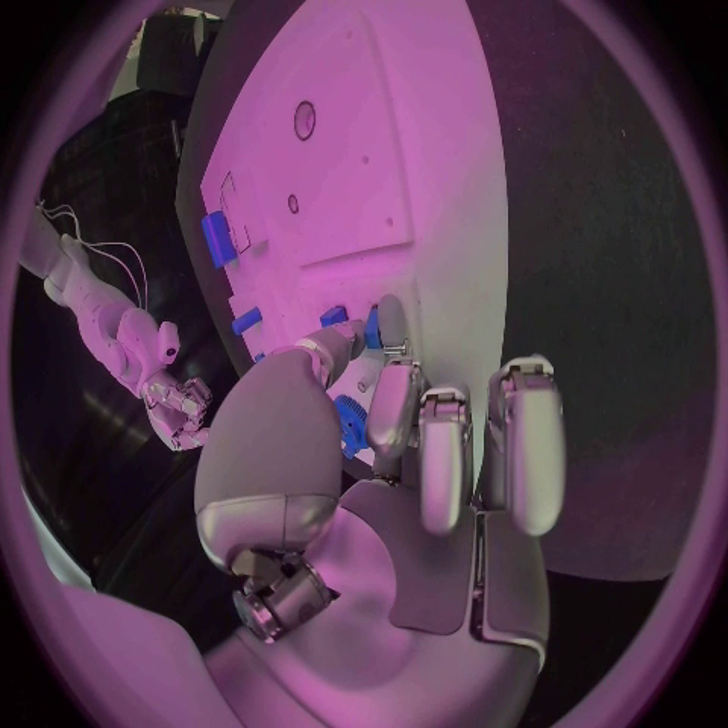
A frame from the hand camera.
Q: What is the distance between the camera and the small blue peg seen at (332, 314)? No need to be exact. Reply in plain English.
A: Roughly 15 cm.
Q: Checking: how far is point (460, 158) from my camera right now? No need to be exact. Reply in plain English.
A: The depth is 7 cm.
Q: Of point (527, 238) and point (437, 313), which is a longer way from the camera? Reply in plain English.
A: That would be point (437, 313).
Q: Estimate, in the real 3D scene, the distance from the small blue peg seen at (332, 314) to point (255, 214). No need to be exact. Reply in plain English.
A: Close to 12 cm.
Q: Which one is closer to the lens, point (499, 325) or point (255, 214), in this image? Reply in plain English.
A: Going with point (499, 325).
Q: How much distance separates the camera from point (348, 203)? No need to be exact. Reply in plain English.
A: Around 11 cm.
